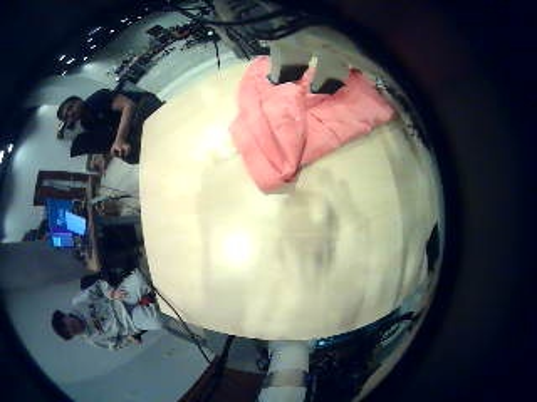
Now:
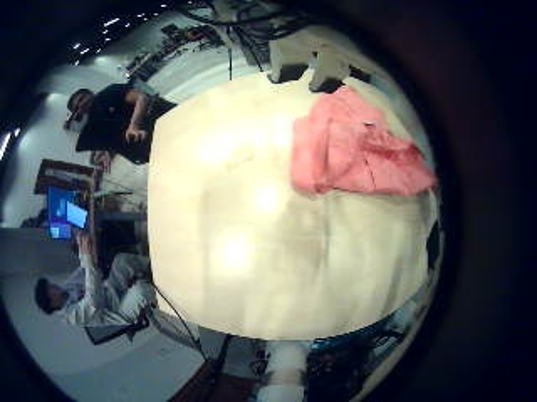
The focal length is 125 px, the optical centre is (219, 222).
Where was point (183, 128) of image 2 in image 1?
[170, 126]
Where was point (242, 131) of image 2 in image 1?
[229, 124]
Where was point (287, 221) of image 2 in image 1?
[282, 217]
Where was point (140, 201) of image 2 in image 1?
[138, 204]
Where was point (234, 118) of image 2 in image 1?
[220, 111]
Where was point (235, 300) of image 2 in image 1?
[233, 301]
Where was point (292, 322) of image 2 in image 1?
[293, 321]
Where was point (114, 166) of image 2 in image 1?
[110, 171]
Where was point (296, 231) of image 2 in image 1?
[292, 227]
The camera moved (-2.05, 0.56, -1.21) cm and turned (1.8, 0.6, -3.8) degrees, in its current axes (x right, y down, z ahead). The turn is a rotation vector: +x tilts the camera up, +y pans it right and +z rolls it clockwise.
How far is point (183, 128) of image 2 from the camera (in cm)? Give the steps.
Same point in image 1: (170, 126)
Lens distortion: too large to triangulate
Depth by eye ≈ 33.4 cm
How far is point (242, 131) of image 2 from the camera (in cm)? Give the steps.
Same point in image 1: (229, 124)
Lens distortion: too large to triangulate
Depth by eye ≈ 25.4 cm
